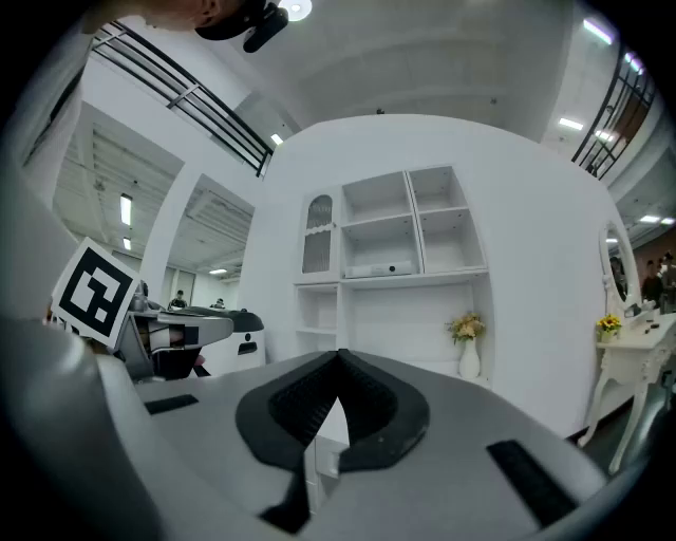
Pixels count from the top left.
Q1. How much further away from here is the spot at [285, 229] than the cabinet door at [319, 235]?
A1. 0.50 meters

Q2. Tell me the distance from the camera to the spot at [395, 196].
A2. 1.00 meters

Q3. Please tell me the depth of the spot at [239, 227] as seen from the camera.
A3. 2.49 meters

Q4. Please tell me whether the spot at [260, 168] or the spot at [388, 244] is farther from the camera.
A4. The spot at [260, 168]

